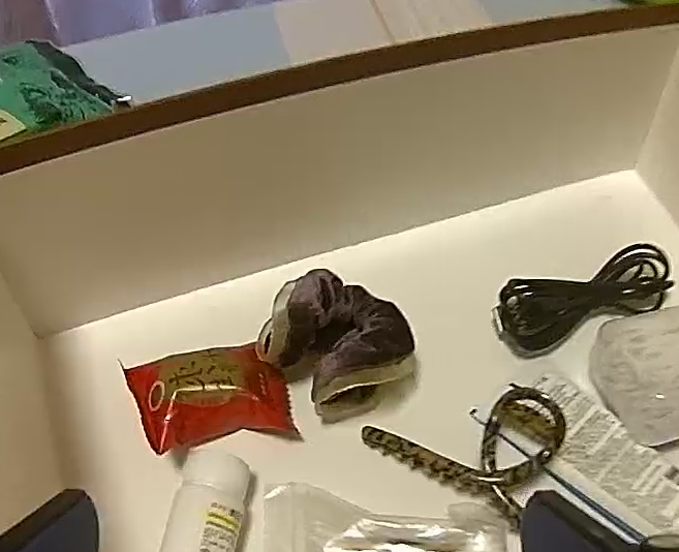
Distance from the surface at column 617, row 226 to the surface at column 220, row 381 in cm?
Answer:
22.5 cm
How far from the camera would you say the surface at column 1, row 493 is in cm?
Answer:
20.1 cm
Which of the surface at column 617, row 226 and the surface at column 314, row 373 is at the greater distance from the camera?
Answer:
The surface at column 617, row 226
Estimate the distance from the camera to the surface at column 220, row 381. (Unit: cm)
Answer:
30.0 cm
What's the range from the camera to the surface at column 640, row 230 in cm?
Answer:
39.1 cm
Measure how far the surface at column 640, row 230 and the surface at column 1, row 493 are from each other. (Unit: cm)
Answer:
33.1 cm
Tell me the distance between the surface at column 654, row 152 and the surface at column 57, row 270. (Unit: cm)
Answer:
30.9 cm
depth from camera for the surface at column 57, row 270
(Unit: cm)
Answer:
31.3 cm
